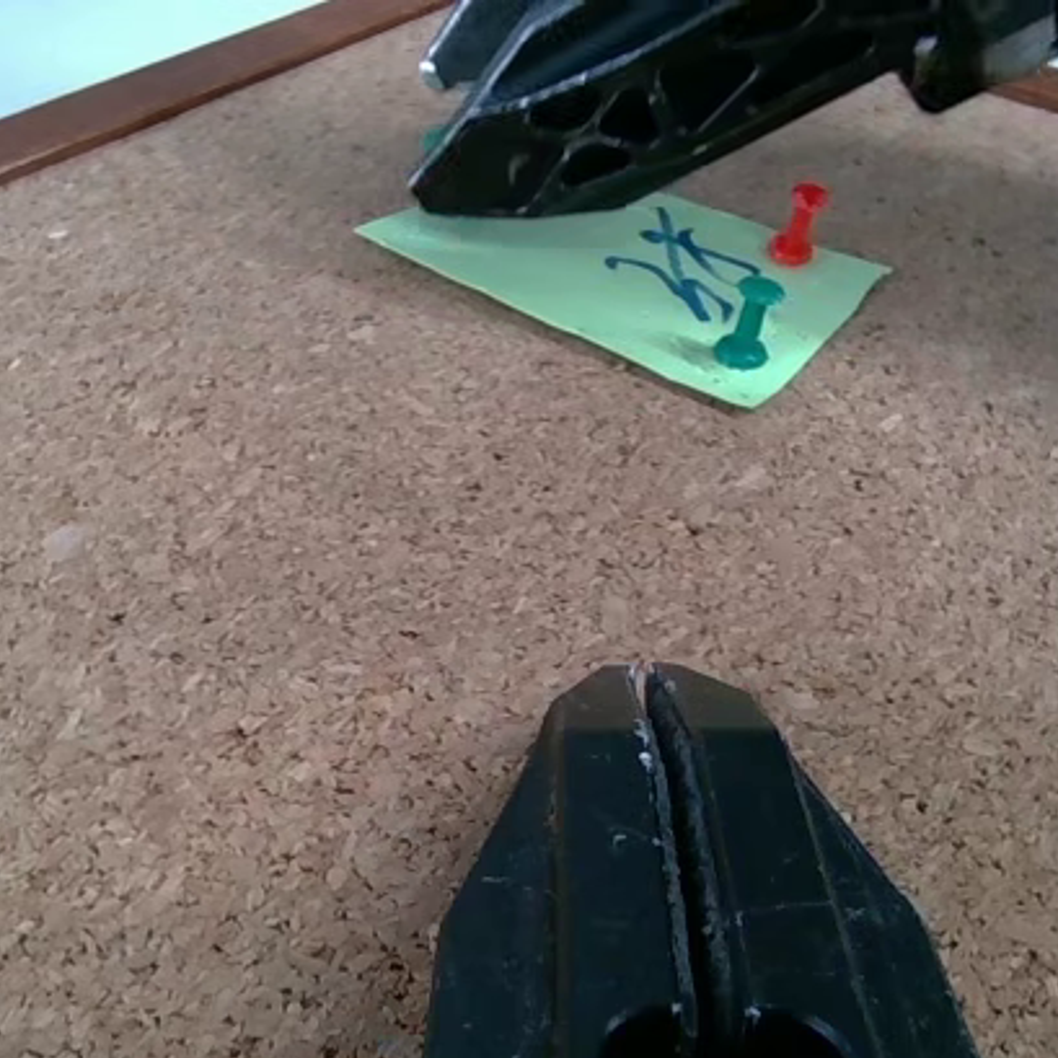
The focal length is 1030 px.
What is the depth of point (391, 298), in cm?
15.6
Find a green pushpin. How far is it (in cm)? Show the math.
Location: (746, 322)
Edge pixels: (738, 369), (753, 278)
Span in pixels = sqrt((753 - 738)^2 + (369 - 278)^2) = 92 px
Physical span ≈ 1.3 cm
Depth = focal length * physical span / span in pixels = 1030 * 1.3 / 92 = 14.6 cm
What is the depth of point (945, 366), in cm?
15.3
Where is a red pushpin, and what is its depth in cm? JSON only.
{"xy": [795, 223], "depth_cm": 16.4}
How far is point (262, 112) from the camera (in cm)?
19.7
